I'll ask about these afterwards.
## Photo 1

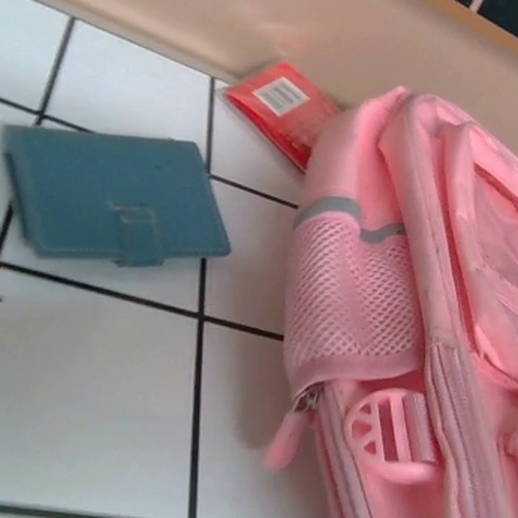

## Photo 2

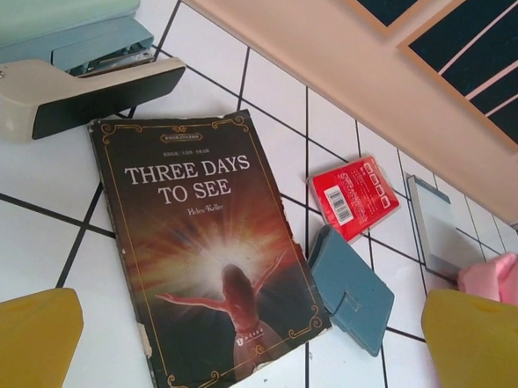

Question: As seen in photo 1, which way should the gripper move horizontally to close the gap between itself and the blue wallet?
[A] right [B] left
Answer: [B] left

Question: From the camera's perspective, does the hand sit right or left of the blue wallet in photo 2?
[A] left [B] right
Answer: [A] left

